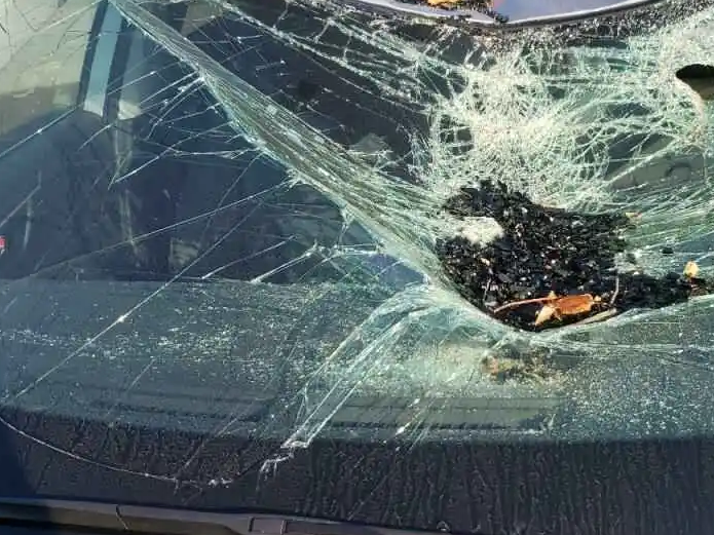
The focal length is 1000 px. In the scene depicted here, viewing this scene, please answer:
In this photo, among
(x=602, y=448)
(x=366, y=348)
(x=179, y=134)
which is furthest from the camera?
(x=179, y=134)

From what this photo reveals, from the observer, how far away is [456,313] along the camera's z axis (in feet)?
5.02

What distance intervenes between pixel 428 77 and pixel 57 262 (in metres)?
0.72

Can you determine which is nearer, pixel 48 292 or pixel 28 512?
pixel 28 512

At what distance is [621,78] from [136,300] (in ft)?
3.08

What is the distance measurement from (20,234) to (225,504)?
0.77 meters

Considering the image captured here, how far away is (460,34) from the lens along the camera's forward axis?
5.88 feet

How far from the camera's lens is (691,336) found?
4.65 feet

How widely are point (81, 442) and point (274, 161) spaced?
0.62m

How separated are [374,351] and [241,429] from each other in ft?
0.74

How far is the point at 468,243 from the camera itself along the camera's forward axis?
1716mm

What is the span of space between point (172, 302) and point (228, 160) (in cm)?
32

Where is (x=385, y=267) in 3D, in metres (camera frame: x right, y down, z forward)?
(0.05, 0.00, 1.61)

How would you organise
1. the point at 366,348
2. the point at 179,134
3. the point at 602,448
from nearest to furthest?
the point at 602,448 → the point at 366,348 → the point at 179,134

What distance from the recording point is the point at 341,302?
1.55m

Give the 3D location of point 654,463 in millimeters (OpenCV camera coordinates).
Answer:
(361, 239, 1197)

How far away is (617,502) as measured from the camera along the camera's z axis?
3.80 feet

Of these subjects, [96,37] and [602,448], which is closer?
[602,448]

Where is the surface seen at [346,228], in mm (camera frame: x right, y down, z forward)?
(-16, -65, 1664)

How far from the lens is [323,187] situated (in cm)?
173

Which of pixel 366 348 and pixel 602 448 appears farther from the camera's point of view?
pixel 366 348

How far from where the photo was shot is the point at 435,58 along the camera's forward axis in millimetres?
1815

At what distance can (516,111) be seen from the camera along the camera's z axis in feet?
5.91
